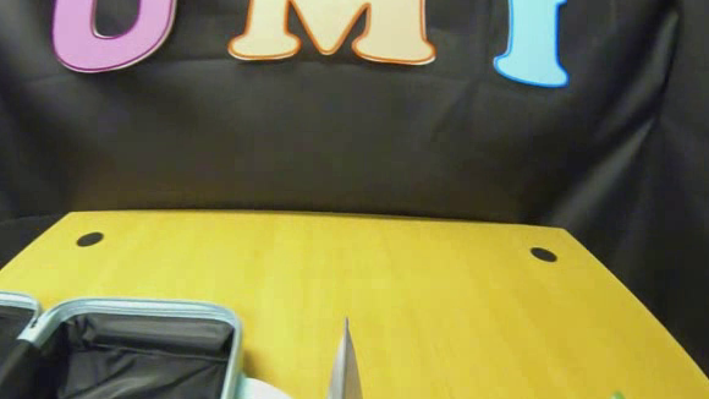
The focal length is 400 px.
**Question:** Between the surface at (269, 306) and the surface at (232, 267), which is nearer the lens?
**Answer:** Going with the surface at (269, 306).

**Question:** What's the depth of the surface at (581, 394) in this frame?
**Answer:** Roughly 325 mm.

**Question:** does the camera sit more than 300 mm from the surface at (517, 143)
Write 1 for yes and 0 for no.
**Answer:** 1

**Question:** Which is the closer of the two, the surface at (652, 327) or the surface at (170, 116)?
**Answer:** The surface at (652, 327) is closer.

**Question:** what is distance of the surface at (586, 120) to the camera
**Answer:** Roughly 678 mm.

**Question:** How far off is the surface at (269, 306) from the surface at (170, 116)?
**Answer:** ~417 mm

